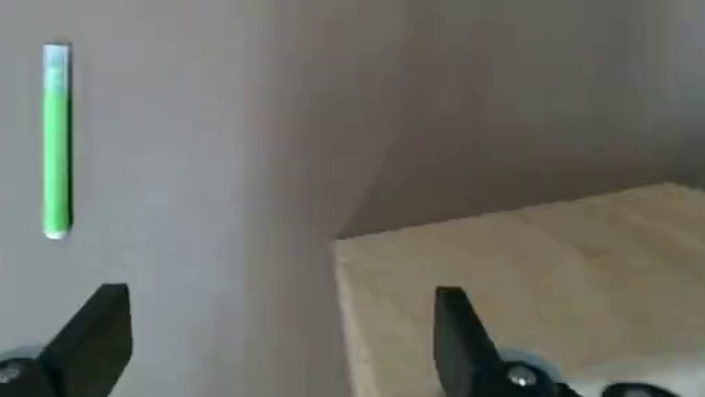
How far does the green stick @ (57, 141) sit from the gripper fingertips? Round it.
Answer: Approximately 27 centimeters.
